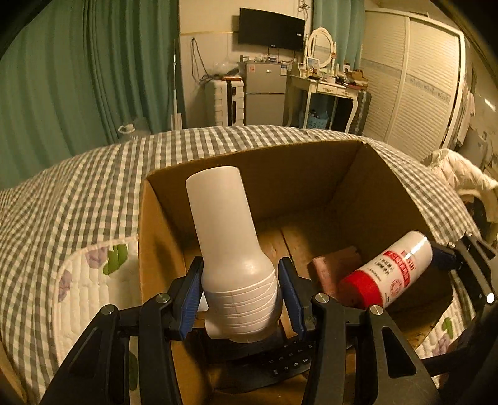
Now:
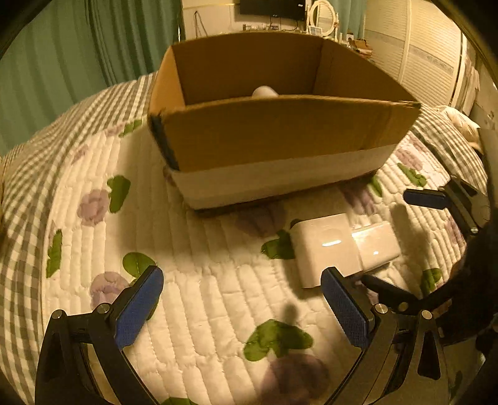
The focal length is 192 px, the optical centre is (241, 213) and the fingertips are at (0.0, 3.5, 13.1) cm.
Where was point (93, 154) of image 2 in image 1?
[80, 292]
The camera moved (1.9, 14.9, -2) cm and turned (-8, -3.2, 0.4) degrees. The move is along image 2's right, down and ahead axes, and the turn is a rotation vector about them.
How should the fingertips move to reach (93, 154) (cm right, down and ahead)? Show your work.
Same point in image 1: (80, 292)
Lens distortion: too large to triangulate
Depth ≈ 18.8 cm
Right of the camera ≈ -19.4 cm
Down from the camera ≈ -7.8 cm
Offset = (right, down, depth) - fingertips = (-19.4, -7.8, 18.8) - (0.0, 3.5, 13.1) = (-19.4, -11.3, 5.7) cm
Between the fingers? no
